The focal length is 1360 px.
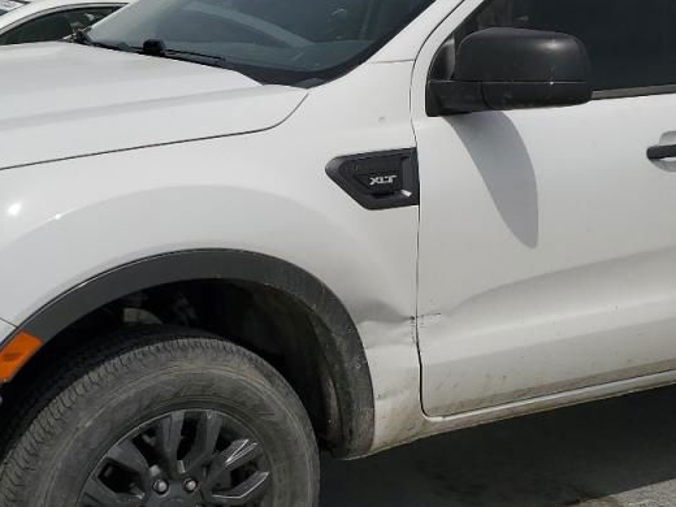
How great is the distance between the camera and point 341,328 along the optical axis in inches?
130

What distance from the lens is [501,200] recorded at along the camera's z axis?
3518 mm

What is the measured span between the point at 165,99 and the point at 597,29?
1.36 meters

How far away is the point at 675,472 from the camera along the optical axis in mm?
4699

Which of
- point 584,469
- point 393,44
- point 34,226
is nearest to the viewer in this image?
point 34,226

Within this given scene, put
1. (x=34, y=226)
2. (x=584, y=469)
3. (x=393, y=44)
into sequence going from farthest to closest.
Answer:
(x=584, y=469), (x=393, y=44), (x=34, y=226)

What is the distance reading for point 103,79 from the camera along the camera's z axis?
3412mm

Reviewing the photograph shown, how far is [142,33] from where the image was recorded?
418 centimetres

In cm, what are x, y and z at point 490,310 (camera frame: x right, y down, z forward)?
(40, 15, 356)

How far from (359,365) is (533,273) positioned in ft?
1.89

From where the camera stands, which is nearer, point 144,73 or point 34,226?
point 34,226

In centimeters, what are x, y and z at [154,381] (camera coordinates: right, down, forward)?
(-40, 28, 297)

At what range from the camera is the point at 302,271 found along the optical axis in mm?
3195

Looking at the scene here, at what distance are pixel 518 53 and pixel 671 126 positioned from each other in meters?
0.78

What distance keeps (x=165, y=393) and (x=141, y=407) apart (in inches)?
2.5

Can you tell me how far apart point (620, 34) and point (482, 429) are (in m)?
1.79

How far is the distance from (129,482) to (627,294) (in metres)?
1.57

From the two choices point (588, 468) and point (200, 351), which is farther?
point (588, 468)

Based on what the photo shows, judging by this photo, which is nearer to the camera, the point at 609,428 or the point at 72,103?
the point at 72,103

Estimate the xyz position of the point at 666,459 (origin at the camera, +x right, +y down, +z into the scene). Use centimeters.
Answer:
(118, 74, 483)

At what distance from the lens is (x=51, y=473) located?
9.41 ft

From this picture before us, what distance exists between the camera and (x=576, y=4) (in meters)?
3.86

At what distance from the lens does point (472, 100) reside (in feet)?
11.1
